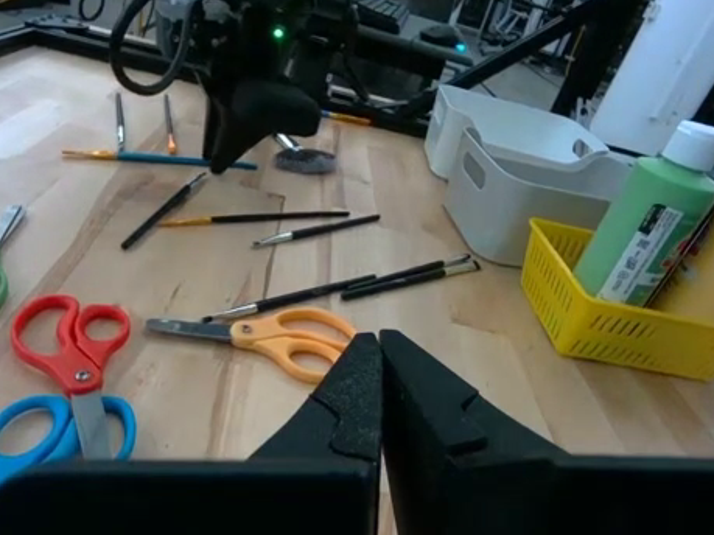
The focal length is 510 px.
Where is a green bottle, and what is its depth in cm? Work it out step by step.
Location: (671, 192)
Endpoints: (606, 298), (708, 126)
Size in pixels = sqrt((708 - 606)^2 + (298 - 126)^2) = 200 px
True size: about 11.8 cm
Distance = focal length * true size / size in pixels = 510 * 11.8 / 200 = 30.1 cm
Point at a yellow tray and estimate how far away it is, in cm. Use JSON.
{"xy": [601, 330], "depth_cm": 33.2}
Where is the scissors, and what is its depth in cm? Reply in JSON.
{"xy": [263, 336], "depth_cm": 29.2}
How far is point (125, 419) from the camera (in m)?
0.227
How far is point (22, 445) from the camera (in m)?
0.211
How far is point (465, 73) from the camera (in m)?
0.691
